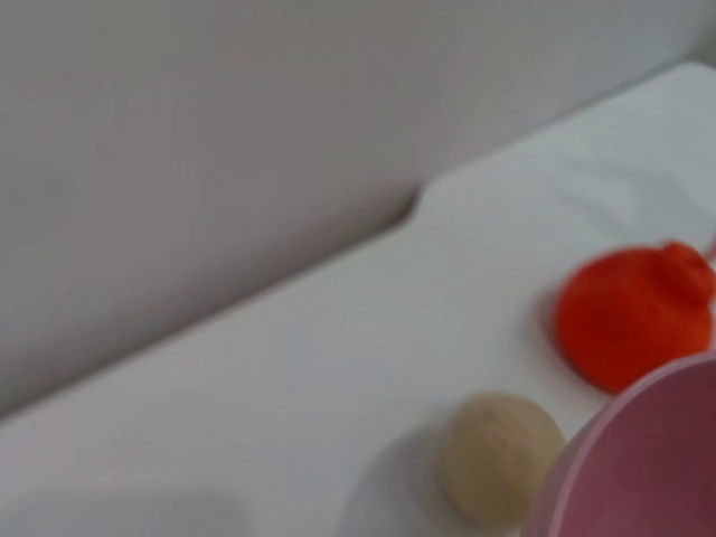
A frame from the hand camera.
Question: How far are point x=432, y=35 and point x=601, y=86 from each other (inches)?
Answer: 10.5 inches.

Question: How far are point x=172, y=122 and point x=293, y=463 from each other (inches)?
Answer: 6.2 inches.

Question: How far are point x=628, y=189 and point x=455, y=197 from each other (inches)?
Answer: 5.4 inches.

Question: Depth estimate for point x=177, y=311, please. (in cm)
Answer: 37.6 centimetres.

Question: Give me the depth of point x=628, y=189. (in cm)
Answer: 50.2 centimetres.

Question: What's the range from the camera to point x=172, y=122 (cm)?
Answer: 28.5 centimetres.

